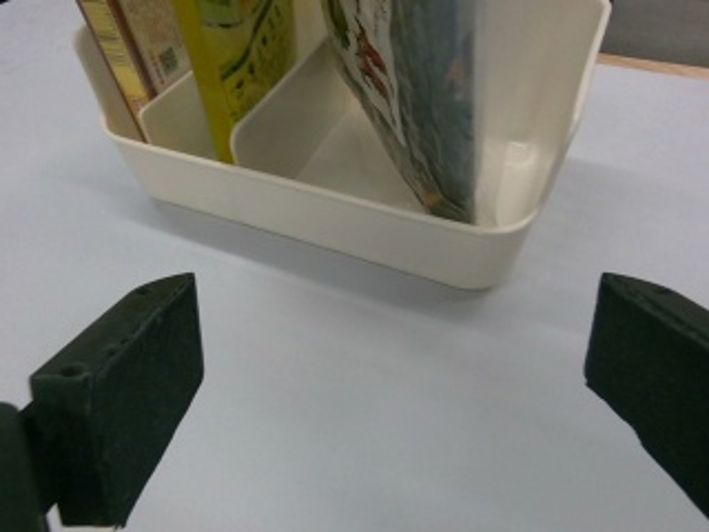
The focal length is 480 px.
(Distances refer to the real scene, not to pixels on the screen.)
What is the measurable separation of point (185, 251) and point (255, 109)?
8.4 centimetres

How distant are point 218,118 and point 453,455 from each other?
0.172 m

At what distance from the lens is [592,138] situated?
0.306 metres

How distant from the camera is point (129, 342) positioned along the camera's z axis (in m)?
0.070

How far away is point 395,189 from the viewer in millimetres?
278

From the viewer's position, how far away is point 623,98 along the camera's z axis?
1.097 ft

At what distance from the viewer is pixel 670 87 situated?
1.122 feet

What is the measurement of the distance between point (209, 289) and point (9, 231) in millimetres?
133

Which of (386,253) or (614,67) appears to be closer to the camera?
(386,253)

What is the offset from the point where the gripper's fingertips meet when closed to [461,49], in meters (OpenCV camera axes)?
(0.023, -0.073, 0.030)

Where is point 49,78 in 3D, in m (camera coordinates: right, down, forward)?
(-0.249, -0.153, 0.389)

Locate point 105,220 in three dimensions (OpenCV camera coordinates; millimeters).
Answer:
(-143, -26, 274)

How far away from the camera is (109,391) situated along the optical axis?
0.065 m

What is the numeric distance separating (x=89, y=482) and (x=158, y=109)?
21.3 cm

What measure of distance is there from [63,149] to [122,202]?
83 millimetres

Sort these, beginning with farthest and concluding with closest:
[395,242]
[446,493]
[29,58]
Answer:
[29,58] → [395,242] → [446,493]

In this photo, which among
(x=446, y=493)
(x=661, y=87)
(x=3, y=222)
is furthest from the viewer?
(x=661, y=87)

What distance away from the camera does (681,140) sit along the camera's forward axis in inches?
11.84

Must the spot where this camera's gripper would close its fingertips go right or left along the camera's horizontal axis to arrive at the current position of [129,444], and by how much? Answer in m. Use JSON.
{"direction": "left", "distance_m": 0.041}

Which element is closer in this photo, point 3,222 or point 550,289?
point 550,289

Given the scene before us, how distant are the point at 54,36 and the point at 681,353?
54.2 centimetres

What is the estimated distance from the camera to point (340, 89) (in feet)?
1.011

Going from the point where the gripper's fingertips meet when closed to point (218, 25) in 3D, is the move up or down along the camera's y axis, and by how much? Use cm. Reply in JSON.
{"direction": "up", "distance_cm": 10.7}

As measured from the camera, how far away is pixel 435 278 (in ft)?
0.740

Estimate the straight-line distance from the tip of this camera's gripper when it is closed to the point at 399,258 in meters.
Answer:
0.112

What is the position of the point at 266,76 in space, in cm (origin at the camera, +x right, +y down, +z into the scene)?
(-4.5, -9.6, 24.4)
